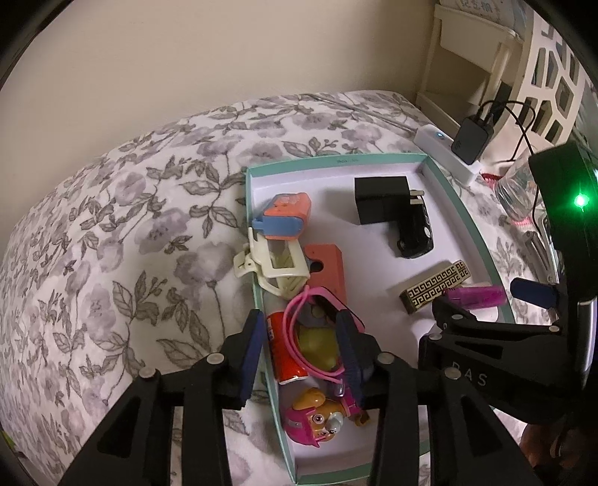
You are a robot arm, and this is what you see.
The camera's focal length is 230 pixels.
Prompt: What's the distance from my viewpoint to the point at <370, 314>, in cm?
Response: The point at <370, 314> sits about 18 centimetres away.

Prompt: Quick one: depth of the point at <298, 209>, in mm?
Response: Its depth is about 180 millimetres.

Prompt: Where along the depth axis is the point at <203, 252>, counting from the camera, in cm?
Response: Around 22 centimetres.

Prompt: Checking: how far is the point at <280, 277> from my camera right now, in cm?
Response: Maybe 16 centimetres.

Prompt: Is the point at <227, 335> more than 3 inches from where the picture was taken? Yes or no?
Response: Yes.

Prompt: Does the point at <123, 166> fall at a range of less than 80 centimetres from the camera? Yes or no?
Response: Yes.

